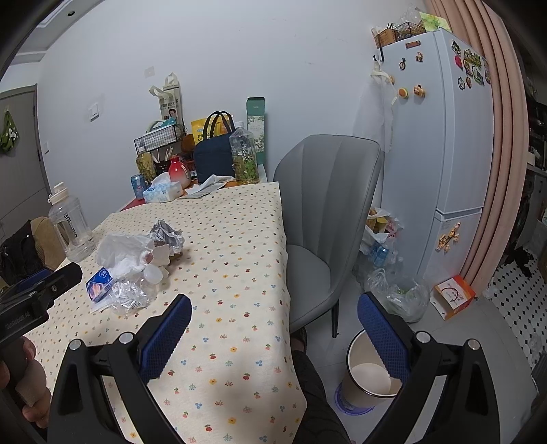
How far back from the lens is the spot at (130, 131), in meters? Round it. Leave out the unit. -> 0.94
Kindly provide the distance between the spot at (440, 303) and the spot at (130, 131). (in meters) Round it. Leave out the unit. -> 2.09
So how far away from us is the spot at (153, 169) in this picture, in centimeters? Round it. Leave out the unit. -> 87
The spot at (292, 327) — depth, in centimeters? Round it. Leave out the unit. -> 58
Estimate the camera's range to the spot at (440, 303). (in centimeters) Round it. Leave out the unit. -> 88
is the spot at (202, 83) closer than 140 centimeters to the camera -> yes
